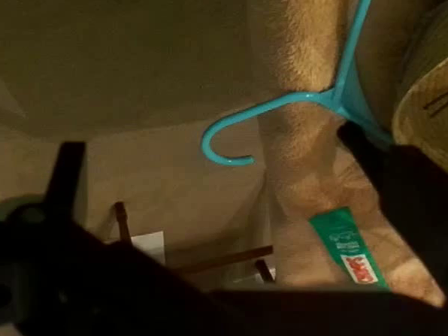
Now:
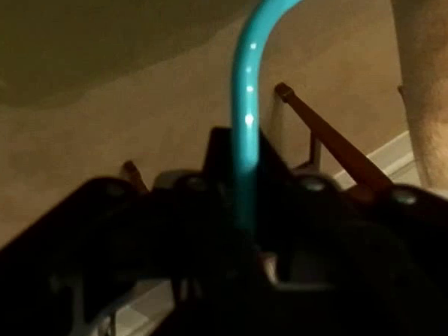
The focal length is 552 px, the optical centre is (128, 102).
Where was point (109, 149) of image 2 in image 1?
[103, 188]
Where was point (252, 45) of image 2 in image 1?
moved
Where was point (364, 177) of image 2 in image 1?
hidden
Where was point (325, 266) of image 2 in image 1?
on the gripper
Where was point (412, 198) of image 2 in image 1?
on the gripper
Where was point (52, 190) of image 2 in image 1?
hidden
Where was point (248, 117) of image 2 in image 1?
moved
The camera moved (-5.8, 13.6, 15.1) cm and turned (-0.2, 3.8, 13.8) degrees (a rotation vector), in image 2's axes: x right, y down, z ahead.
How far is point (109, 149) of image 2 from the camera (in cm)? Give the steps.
In image 1: (103, 188)
Lens distortion: small
With the camera's turn undone = (103, 188) rotated by (0.2, -3.8, -13.8) degrees = (88, 194)
Parallax in y = 194 − 149 = 45 px
Pixels from centre = 194 − 102 = 92 px
Depth = (focal length × move down − pixels from centre × move ahead) / parallax = (552 × 13.6 − 92 × 15.1) / 45 = (7507.2 − 1389.2) / 45 = 6118 / 45 = 136.0 cm
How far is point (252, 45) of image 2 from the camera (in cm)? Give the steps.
In image 1: it moved, so can't triangulate
Estimated depth ≈ 13.5 cm
